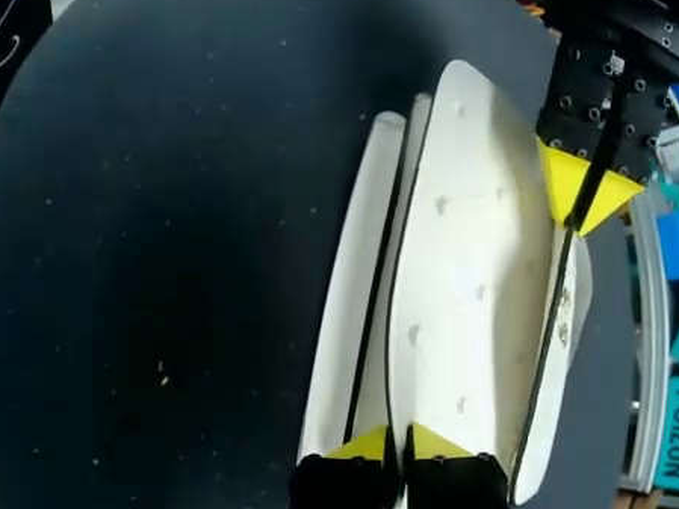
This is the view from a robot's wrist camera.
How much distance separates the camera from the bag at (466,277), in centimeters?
Approx. 12.4 cm

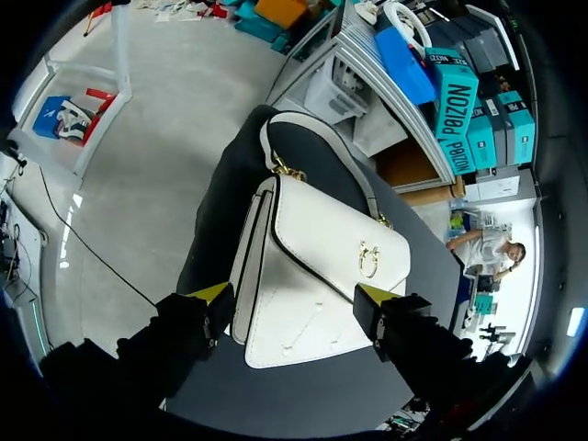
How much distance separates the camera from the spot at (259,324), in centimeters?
Approx. 10.3 cm

